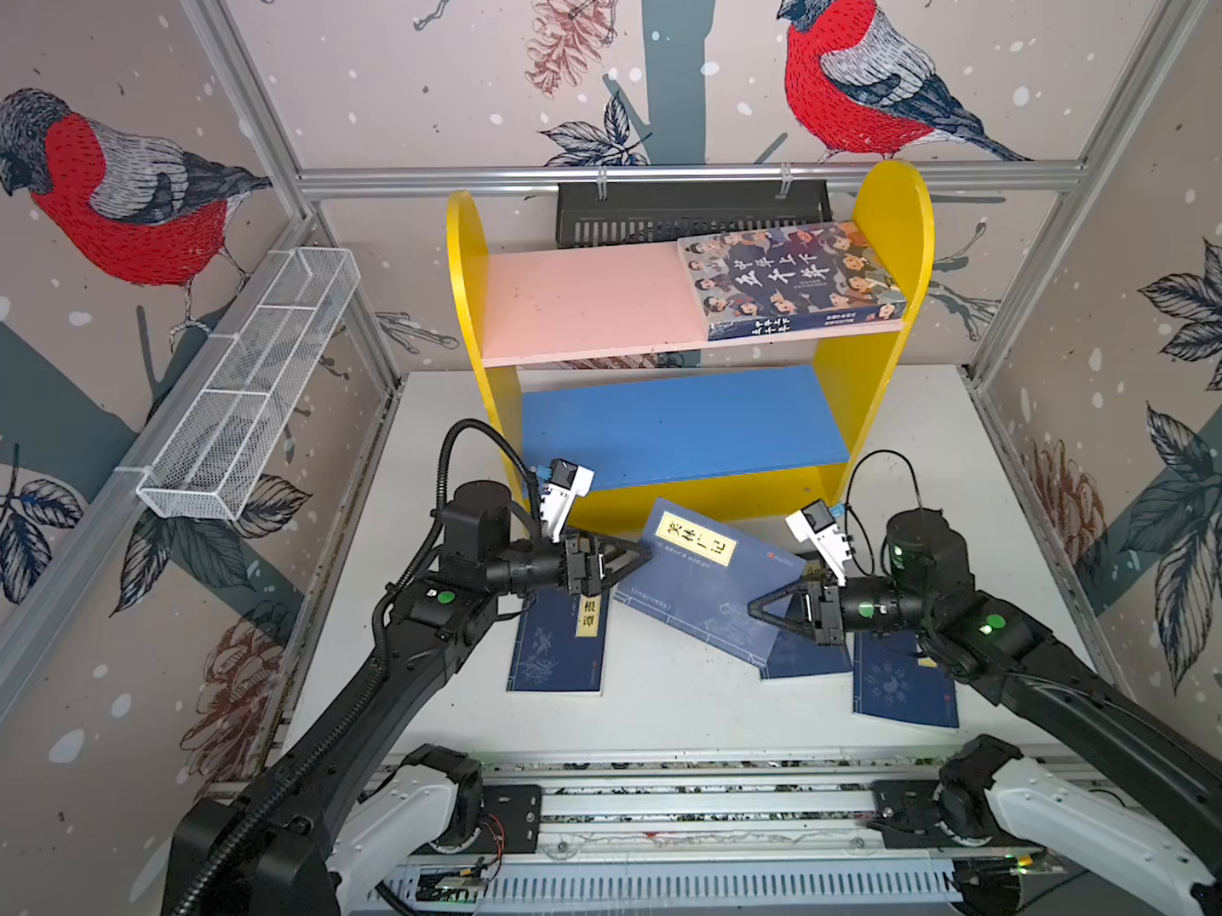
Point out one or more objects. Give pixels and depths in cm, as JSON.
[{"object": "colourful portrait cover book", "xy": [803, 277], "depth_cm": 73.4}, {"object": "black mesh tray", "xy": [628, 214], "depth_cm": 96.2}, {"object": "white wire mesh basket", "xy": [214, 457], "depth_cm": 71.5}, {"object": "aluminium horizontal frame bar", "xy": [325, 180], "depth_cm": 92.6}, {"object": "aluminium rail base", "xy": [690, 828], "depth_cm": 74.6}]
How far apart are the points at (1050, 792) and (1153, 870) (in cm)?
10.2
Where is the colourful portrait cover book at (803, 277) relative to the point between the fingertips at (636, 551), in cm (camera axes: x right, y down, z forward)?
19.8, -32.5, -0.2
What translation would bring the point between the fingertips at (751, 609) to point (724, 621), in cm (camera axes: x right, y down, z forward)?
-3.1, 1.1, -0.6
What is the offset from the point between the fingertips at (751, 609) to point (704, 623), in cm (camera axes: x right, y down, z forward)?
-5.3, 1.5, 0.1
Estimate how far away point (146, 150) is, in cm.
70.1
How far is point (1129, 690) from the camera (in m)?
0.888
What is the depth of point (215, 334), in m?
0.780
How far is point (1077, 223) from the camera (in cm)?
98.4
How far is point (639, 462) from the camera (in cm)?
91.5
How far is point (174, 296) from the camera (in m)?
0.750
